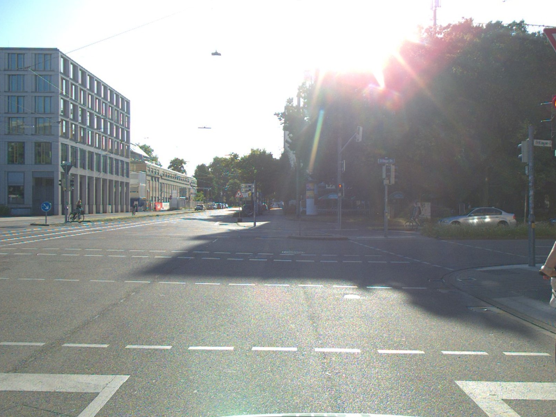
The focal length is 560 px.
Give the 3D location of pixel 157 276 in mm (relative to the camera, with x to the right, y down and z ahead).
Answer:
(-2609, 1404, 12307)

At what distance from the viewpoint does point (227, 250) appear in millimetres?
18973

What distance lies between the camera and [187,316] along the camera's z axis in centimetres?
799

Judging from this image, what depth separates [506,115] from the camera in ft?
138

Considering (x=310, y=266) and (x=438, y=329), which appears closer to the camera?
(x=438, y=329)

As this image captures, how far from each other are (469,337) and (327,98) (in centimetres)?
4419

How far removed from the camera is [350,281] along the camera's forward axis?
12123mm

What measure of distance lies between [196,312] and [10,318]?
2.49 m

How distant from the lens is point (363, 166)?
147 ft

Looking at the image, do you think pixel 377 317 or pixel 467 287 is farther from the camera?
pixel 467 287

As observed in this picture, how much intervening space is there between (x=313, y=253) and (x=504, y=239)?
33.0 ft

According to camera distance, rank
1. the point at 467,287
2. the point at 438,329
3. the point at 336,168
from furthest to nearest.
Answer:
the point at 336,168
the point at 467,287
the point at 438,329

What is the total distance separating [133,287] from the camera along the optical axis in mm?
10604

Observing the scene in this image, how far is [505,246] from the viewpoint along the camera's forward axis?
2059 cm

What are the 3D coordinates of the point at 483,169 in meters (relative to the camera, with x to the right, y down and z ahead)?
(17.98, -3.27, 48.45)

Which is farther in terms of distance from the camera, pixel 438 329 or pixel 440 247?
pixel 440 247

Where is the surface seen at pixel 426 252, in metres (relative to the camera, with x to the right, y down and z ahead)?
(5.08, 1.42, 19.04)

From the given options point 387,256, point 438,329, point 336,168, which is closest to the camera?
point 438,329

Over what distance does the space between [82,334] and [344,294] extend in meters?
5.01

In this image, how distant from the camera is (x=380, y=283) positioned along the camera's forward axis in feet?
38.7

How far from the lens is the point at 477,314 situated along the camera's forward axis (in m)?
8.49

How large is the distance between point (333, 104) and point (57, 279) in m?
37.5

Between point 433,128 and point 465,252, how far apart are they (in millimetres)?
24036
